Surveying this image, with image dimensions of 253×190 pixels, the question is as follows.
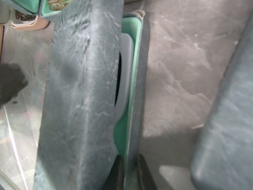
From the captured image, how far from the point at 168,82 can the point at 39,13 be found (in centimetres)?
15.4

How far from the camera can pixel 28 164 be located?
0.163 metres

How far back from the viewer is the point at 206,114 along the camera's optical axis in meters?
0.082

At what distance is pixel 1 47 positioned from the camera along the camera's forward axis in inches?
8.47

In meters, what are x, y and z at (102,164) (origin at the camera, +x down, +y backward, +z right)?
(0.034, -0.070, -0.012)

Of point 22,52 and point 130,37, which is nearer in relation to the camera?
point 130,37

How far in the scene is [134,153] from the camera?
0.309ft

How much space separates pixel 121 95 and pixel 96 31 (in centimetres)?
4.2

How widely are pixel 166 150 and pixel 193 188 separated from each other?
0.079 ft

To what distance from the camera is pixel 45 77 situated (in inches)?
6.11

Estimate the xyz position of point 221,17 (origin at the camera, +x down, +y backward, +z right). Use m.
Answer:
(-0.045, -0.080, 0.059)

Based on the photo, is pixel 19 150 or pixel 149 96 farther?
pixel 19 150

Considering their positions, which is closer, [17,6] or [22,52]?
[17,6]

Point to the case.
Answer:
(79,95)

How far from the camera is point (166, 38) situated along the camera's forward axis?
9.3 centimetres

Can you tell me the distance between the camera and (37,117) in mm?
159

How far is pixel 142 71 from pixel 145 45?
18mm

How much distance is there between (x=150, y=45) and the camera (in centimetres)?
9.8
